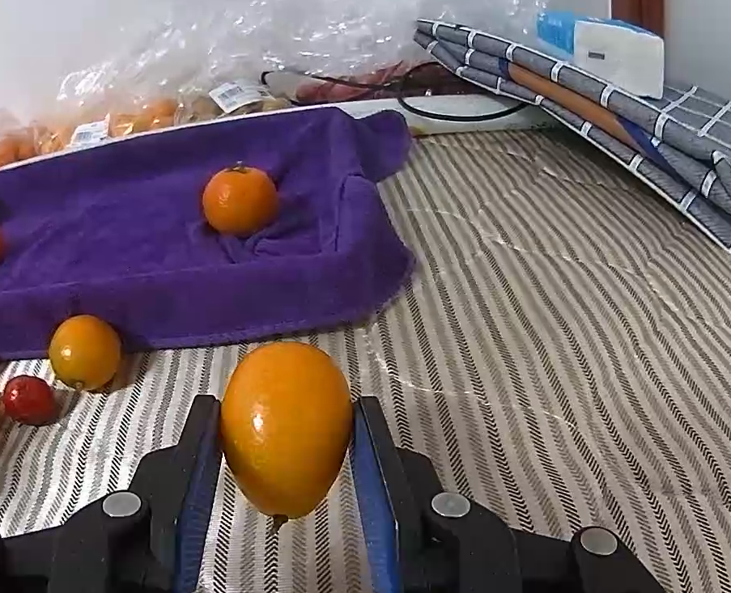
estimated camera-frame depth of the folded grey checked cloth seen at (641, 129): 26.9 cm
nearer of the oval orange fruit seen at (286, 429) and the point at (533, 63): The oval orange fruit seen at (286, 429)
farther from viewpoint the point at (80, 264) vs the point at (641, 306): The point at (80, 264)
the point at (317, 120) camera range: 34.7 cm
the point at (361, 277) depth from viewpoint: 21.1 cm
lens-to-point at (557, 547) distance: 7.5 cm
